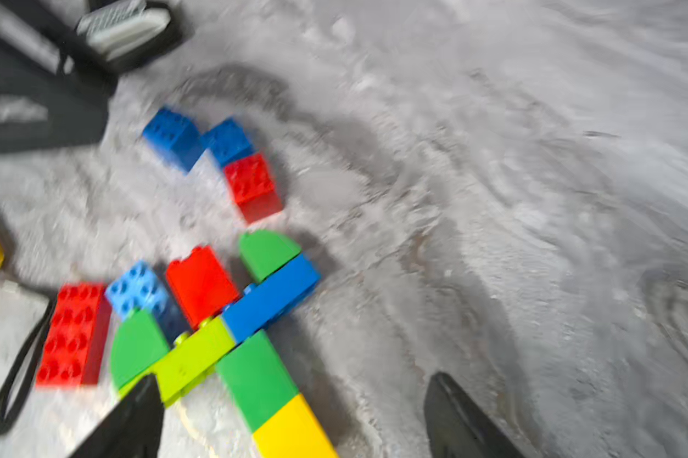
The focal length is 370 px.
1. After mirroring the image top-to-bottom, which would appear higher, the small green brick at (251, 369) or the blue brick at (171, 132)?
The small green brick
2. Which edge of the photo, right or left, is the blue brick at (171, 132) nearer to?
Left
